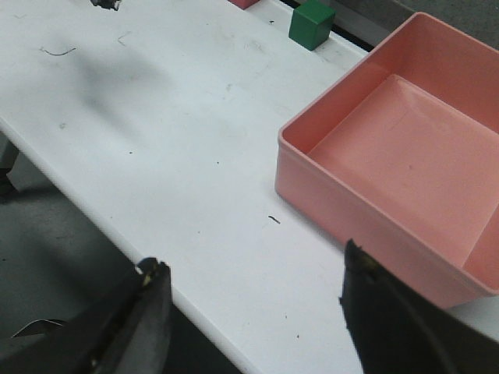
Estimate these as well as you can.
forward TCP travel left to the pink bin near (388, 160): 0.38 meters.
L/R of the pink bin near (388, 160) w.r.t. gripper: Right.
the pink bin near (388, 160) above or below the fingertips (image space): Above.
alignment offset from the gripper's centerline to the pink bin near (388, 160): Right: 0.18 meters, down: 0.08 meters.
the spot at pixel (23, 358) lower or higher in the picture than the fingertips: Lower.
